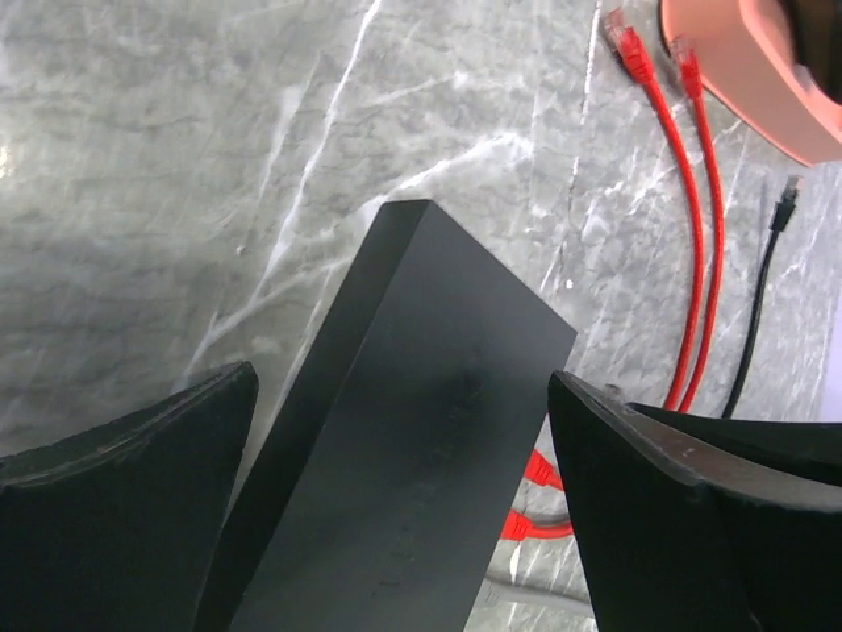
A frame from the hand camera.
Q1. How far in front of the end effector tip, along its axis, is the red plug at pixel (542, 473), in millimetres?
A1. 13 millimetres

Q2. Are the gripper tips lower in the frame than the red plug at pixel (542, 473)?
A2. no

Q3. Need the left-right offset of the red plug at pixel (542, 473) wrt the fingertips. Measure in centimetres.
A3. 6.1 centimetres to the right

